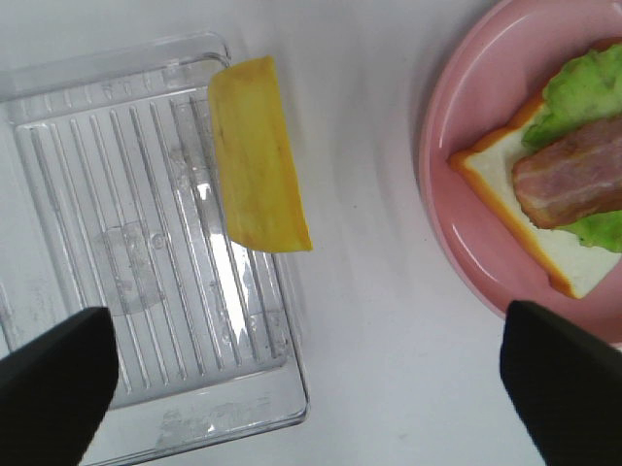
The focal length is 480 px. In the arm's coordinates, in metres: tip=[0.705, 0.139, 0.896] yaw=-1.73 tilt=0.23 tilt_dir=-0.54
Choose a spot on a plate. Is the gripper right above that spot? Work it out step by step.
Plate: pixel (517, 46)
Where the gripper would land: (286, 248)
Gap right in the image ≈ 0.133 m
Gap up in the image ≈ 0.103 m
Image right, in the arm's axes = (cos(yaw), sin(yaw)) = (cos(-1.73), sin(-1.73)) = (-0.159, -0.987)
Image up, in the arm's axes = (-sin(yaw), cos(yaw)) = (0.987, -0.159)
Move = gap right * image right + gap up * image up = 0.133 * (-0.159, -0.987) + 0.103 * (0.987, -0.159) = (0.081, -0.148) m
Goal = tip + move = (0.705, 0.139) + (0.081, -0.148) = (0.786, -0.009) m
Distance to move = sqrt(0.081^2 + (-0.148)^2) = 0.169 m
Lined up (within 0.02 m)? 0.169 >= 0.02, so no
